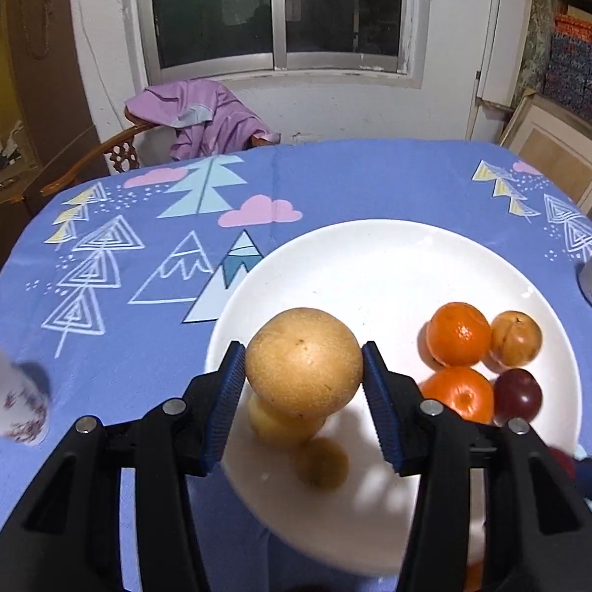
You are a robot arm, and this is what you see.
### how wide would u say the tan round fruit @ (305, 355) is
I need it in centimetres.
4 centimetres

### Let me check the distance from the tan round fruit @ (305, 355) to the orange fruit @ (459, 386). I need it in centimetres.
9 centimetres

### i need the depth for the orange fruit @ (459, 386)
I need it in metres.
0.14 metres

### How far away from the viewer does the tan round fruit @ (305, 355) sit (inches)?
4 inches

